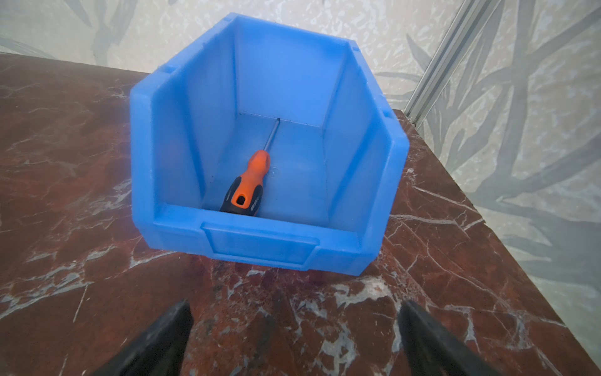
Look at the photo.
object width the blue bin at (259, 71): 151 mm
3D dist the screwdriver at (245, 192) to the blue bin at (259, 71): 175 mm
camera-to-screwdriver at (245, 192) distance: 178 mm
